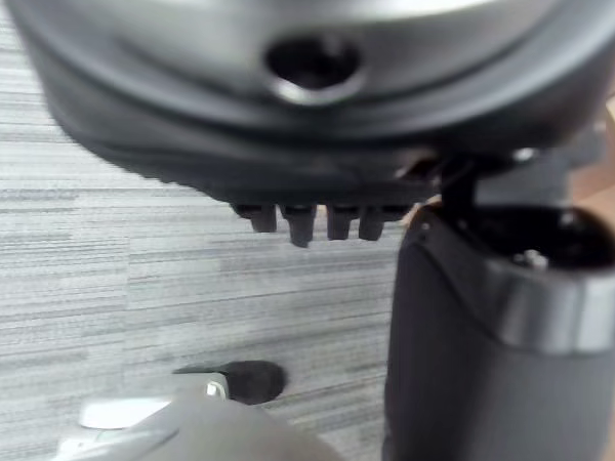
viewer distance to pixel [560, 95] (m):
0.042
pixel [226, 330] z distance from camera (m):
0.508
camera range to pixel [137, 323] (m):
0.486
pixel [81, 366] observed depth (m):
0.450
